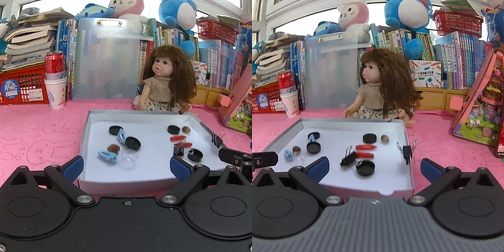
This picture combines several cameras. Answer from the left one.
Q: distance between point 8,84 and the red can at pixel 54,64?
[A] 212.0 cm [B] 52.5 cm [C] 26.2 cm [D] 105.5 cm
-> [C] 26.2 cm
Depth to point 57,148, please.
[A] 27.3 cm [B] 12.7 cm
-> [A] 27.3 cm
Of the two, the red can at pixel 54,64 and the red crate at pixel 12,87, which is closest to the camera?
[A] the red crate [B] the red can
-> [B] the red can
Let me know whether the doll at pixel 164,81 is farther from the camera than 70 cm.
[A] No [B] Yes
-> [A] No
How far off is point 48,58 from whoever took this picture?
[A] 58.3 cm [B] 34.2 cm
-> [B] 34.2 cm
